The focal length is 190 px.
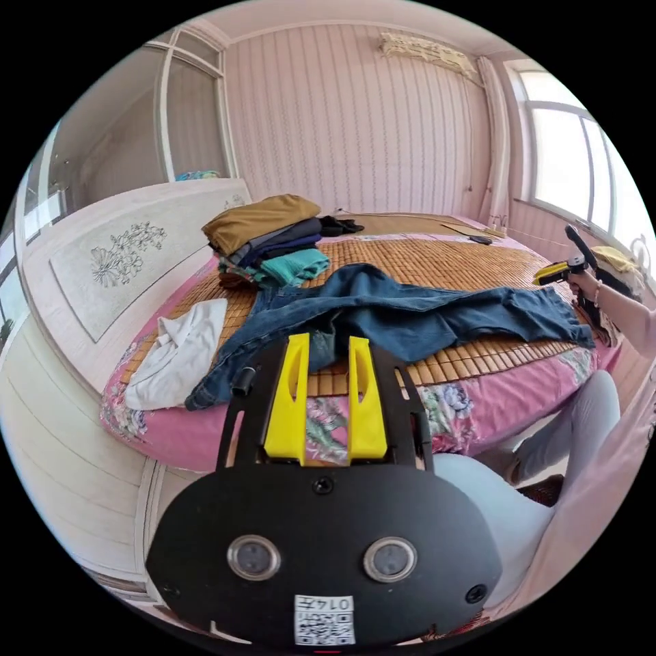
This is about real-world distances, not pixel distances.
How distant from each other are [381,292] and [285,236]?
307 mm

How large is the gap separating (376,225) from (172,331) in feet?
4.295

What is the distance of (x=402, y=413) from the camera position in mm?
73

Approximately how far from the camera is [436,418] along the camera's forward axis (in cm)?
23.9

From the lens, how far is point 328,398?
11.30 inches

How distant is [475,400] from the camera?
0.243 meters

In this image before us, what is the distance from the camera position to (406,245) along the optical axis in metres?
0.805

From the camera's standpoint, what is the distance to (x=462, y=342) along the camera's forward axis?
324mm

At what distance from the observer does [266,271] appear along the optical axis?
1.584 ft

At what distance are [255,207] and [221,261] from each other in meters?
0.202

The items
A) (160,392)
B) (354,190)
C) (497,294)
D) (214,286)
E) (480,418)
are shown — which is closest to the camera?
(480,418)

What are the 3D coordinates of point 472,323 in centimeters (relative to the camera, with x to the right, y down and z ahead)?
(28.9, -2.2, 32.6)

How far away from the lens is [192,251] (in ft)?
2.591

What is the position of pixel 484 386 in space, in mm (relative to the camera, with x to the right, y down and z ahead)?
(260, 88, 255)

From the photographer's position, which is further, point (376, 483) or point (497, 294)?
point (497, 294)

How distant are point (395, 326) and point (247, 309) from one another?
0.389 metres

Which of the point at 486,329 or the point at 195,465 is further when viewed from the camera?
the point at 486,329

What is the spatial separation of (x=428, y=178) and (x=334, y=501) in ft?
7.565

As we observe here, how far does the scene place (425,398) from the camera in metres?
0.261

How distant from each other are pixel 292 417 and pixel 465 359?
0.349 metres

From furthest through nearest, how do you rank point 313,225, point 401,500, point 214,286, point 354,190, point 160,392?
point 354,190
point 214,286
point 313,225
point 160,392
point 401,500

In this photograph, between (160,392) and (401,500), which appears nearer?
(401,500)

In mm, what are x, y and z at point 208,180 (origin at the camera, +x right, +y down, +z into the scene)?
(-816, -1038, 883)
